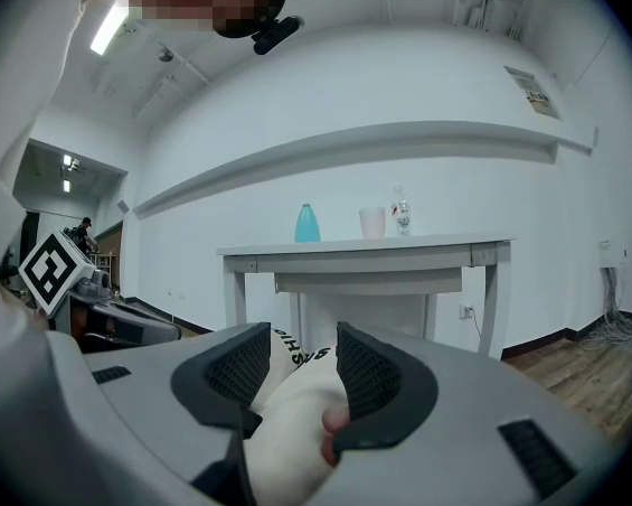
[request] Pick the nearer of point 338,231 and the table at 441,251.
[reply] table at 441,251
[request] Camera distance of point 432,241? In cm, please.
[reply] 31.9
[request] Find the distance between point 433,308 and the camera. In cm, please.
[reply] 74.8
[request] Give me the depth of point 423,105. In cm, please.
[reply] 73.2
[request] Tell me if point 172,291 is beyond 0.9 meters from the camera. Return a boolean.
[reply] true
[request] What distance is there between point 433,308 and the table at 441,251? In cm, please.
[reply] 58.2
